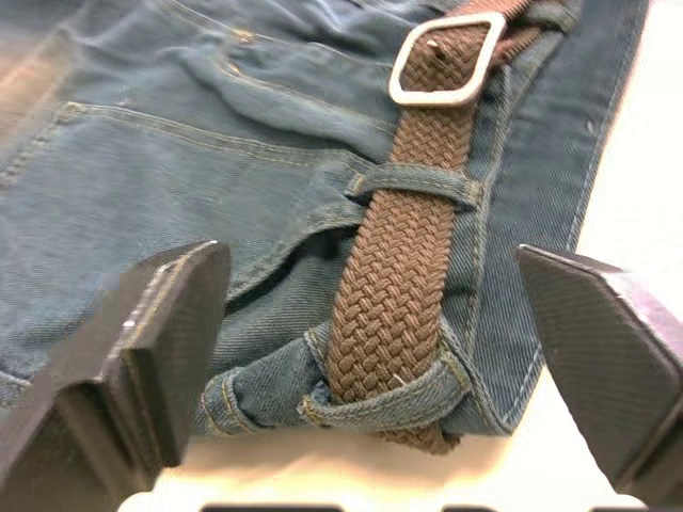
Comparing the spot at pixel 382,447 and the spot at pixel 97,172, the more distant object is the spot at pixel 97,172.
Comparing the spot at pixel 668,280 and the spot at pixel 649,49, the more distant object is the spot at pixel 649,49.
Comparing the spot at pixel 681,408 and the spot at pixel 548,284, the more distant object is the spot at pixel 548,284.
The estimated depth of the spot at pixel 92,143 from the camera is 235 mm.
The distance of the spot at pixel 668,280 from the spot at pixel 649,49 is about 139 mm.
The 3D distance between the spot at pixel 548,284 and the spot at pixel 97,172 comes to 226 mm.
